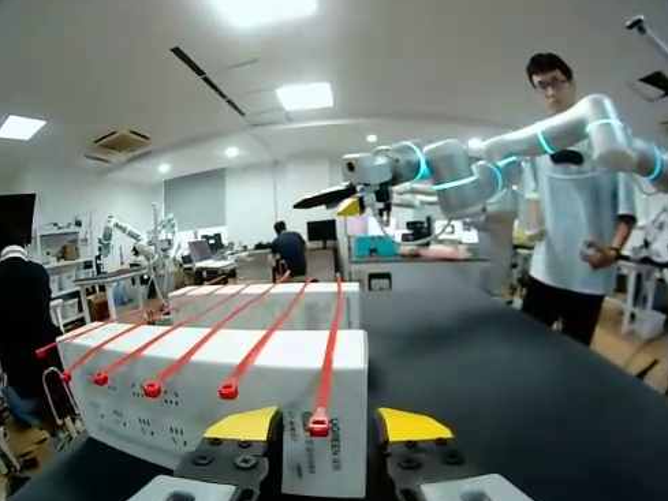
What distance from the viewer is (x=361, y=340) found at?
177mm

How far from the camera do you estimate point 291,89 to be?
283.1 centimetres

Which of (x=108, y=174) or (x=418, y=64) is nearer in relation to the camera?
(x=418, y=64)

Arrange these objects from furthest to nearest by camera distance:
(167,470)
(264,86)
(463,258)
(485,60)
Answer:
(264,86) → (485,60) → (463,258) → (167,470)

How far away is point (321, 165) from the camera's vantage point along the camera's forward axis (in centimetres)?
488.7

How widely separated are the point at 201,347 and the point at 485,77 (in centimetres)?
341.3

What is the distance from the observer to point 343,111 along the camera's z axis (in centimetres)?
357.4

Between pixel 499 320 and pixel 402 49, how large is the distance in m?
2.567

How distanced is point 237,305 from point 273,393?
0.244m

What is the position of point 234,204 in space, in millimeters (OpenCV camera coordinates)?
(-1794, -874, 5004)

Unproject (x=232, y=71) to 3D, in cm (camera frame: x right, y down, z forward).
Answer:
(-95.6, -177.0, 229.9)

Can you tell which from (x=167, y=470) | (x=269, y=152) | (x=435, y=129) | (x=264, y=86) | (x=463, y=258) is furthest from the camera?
(x=269, y=152)

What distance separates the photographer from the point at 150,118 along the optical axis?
275.4 centimetres

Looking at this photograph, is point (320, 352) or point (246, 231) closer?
point (320, 352)

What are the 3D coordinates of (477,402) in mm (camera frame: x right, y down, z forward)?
(156, 158, 251)

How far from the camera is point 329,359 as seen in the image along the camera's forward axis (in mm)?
147

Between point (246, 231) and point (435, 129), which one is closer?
point (435, 129)

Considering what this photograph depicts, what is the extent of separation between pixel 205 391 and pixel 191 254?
8.064 feet

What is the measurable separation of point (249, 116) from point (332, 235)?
7.508 ft

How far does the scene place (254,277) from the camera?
16.423 feet

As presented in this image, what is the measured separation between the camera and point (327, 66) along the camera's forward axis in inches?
95.73

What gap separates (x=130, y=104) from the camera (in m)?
2.280

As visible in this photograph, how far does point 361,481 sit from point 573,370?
1.100ft
